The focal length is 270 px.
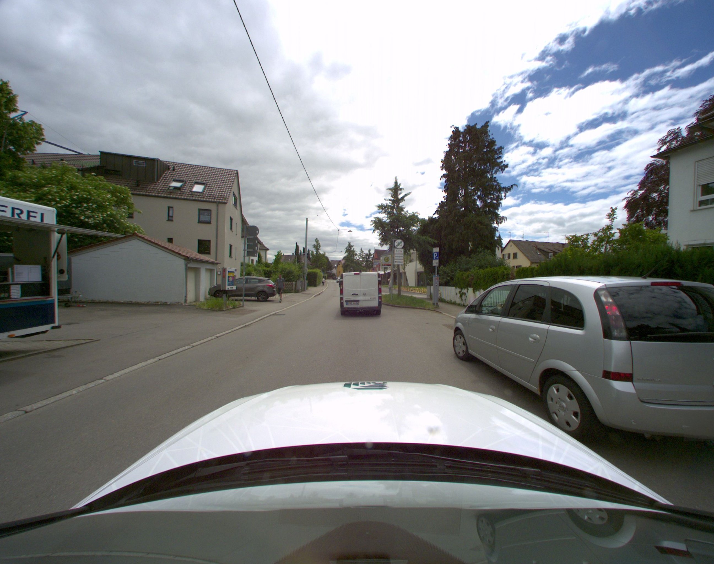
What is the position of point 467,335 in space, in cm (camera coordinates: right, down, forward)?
(195, 100, 494)

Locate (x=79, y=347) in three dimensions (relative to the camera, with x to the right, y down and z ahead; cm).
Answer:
(-592, 139, 560)

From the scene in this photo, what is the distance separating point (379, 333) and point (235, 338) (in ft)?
13.1

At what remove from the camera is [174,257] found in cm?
1355

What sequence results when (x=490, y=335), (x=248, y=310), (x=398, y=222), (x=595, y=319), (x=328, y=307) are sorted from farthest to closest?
(x=398, y=222)
(x=328, y=307)
(x=248, y=310)
(x=490, y=335)
(x=595, y=319)

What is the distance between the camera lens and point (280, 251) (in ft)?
111

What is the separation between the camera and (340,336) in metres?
7.48

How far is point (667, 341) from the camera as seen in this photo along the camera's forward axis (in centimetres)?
219

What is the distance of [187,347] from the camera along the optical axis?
20.4 ft

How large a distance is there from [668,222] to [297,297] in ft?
71.3

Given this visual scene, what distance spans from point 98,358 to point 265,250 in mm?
62104

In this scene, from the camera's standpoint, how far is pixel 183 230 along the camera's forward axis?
23.8 m

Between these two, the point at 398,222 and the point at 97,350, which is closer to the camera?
the point at 97,350

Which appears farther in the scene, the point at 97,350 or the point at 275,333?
the point at 275,333

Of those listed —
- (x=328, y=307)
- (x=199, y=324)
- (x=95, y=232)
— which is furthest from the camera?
(x=328, y=307)

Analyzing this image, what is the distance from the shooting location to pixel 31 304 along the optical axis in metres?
4.99

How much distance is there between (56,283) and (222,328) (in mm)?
3873

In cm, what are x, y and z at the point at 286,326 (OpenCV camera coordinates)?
(-261, 156, 923)

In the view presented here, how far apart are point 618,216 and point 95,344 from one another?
14.7 meters

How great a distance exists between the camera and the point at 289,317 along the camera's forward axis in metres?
11.3

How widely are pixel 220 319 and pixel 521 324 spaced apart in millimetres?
9941

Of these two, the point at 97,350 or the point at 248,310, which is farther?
the point at 248,310

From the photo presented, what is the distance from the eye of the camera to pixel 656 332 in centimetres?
232
